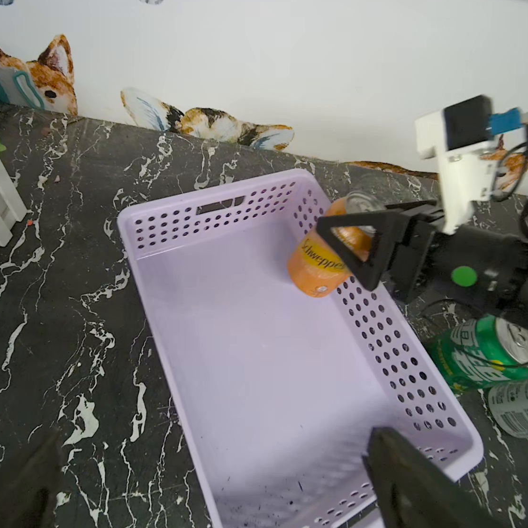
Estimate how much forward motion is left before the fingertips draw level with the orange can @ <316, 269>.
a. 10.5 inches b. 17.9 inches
a
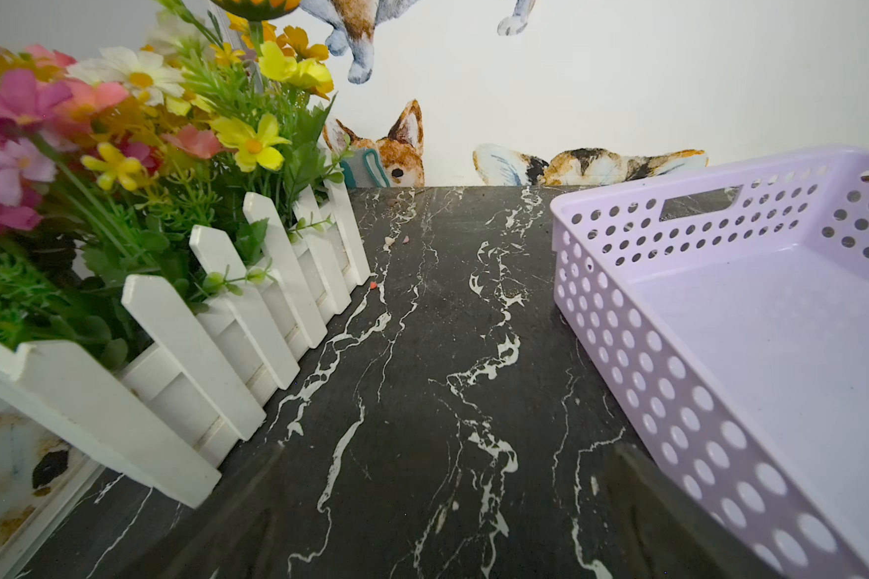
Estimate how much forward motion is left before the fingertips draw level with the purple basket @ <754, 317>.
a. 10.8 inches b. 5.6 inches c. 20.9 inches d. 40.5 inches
b
